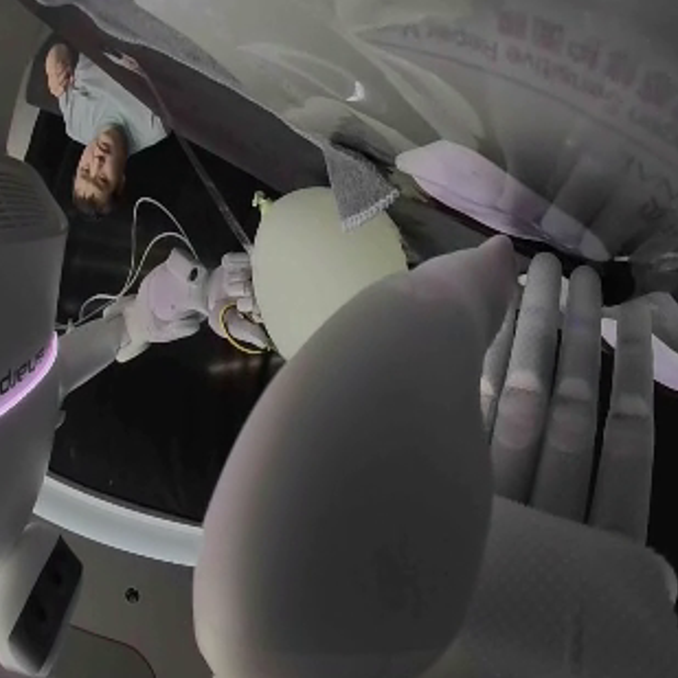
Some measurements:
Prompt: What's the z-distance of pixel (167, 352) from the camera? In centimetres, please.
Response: approx. 125.2 cm

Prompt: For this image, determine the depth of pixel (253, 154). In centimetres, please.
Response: approx. 40.1 cm

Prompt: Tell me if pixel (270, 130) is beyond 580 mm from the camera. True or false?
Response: false

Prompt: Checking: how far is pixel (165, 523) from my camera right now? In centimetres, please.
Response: approx. 138.7 cm

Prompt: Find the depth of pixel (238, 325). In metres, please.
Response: approx. 0.431 m

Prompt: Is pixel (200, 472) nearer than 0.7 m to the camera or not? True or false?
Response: false

